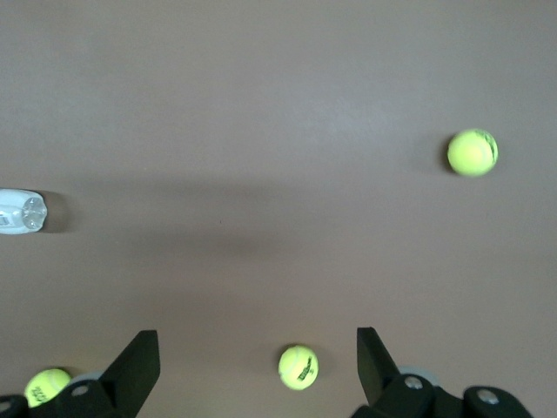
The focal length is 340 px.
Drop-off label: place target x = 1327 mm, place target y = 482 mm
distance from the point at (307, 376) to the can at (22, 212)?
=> 53.1 cm
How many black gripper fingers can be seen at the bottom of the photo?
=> There are two black gripper fingers.
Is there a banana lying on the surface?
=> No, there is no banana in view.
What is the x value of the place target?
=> The place target's x value is 1327 mm.
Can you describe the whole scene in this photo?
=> A plain grayish-brown surface is seen from a camera mounted near a gripper, whose black fingers reach in from the bottom edge. Three yellow-green tennis balls are scattered about, one of them partly hidden by the left finger. At the left edge, a pale, translucent object with a rounded end is partly in view.
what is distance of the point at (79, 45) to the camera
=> 53.3 cm
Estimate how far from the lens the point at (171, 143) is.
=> 55.8 cm
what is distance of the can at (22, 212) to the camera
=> 52.0 cm
